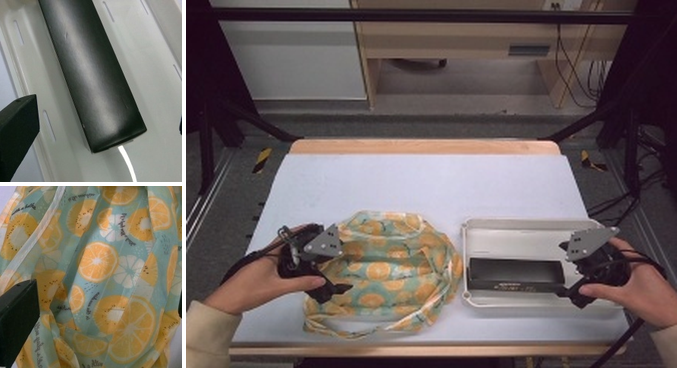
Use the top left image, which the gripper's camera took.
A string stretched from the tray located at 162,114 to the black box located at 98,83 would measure 10.8 centimetres.
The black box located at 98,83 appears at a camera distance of 13.6 centimetres.
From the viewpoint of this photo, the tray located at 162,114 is 19.7 centimetres away.
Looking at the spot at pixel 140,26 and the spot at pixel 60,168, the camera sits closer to the spot at pixel 60,168.
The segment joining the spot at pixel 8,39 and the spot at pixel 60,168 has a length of 15.3 centimetres.
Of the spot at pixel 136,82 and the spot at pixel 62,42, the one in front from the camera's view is the spot at pixel 62,42.
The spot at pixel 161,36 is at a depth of 22.5 centimetres.
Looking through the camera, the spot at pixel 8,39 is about 19.1 centimetres away.
